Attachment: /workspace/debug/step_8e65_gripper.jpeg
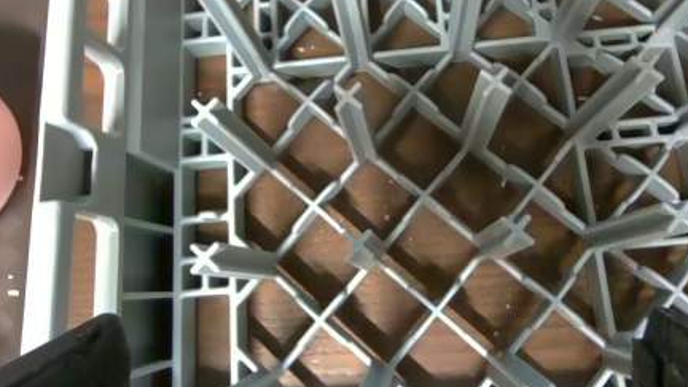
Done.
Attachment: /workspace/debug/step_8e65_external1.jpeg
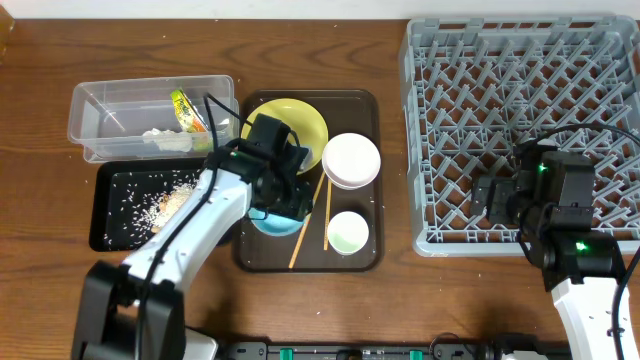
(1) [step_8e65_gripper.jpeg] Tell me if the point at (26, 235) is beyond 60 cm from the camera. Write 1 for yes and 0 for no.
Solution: 0
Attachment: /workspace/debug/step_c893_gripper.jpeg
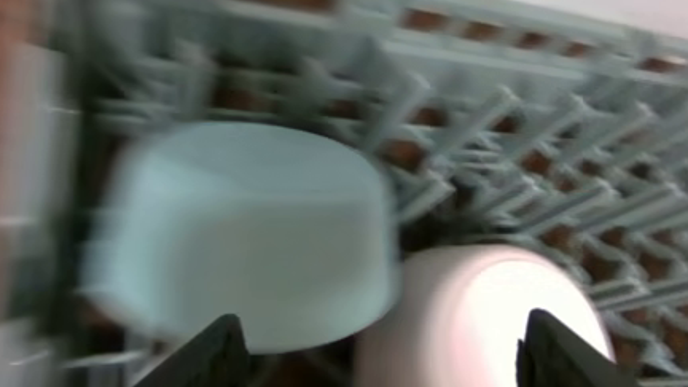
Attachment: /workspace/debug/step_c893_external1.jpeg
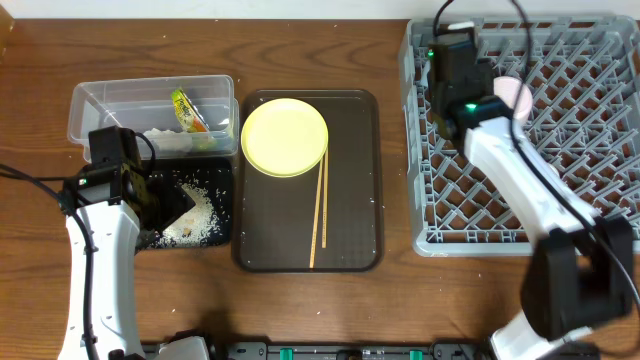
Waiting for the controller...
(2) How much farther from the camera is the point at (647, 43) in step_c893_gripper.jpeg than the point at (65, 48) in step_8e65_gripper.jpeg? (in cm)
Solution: 13.2 cm
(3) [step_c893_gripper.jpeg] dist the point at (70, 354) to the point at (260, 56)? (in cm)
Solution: 17.7 cm
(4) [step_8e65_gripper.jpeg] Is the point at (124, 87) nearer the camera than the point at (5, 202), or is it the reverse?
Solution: the point at (124, 87)
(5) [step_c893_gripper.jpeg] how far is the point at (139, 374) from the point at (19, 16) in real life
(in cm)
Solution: 20.6 cm
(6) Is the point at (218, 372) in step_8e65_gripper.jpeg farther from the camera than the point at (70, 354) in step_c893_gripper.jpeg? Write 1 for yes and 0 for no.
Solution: 1
